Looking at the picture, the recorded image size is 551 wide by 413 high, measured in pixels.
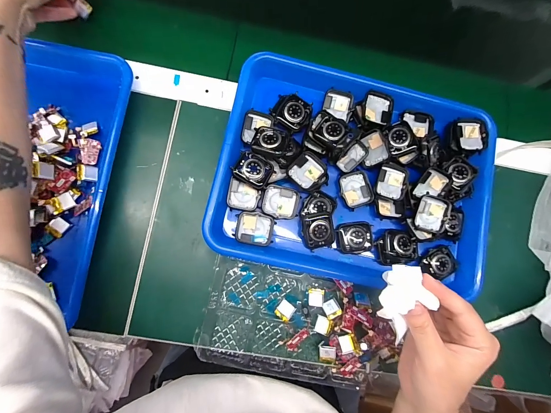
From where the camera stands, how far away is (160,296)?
33.1 cm

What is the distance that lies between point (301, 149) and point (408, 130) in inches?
5.08

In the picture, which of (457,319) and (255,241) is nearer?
(457,319)

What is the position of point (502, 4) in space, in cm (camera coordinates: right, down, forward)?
(47.9, -42.7, 61.0)

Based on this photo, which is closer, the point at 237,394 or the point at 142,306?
the point at 237,394

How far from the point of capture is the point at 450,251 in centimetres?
35.0

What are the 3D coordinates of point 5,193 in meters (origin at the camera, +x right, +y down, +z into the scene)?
(-0.209, -0.010, 0.211)

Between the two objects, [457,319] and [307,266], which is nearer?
[457,319]

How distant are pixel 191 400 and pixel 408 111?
40.2 centimetres

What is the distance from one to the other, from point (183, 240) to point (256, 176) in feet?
0.390

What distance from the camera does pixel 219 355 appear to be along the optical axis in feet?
1.062

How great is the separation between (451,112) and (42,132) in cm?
49.4

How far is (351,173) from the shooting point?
34.7 centimetres

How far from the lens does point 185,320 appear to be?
32.8 centimetres

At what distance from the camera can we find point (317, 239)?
1.071ft

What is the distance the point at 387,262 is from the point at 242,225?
17.8 centimetres

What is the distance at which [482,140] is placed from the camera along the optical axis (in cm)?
36.1

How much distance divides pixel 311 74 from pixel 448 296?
0.280 meters

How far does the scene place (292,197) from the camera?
34.1cm

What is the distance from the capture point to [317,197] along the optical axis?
338 mm

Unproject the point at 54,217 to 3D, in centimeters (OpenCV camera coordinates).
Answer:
(-25.1, 1.2, 31.2)
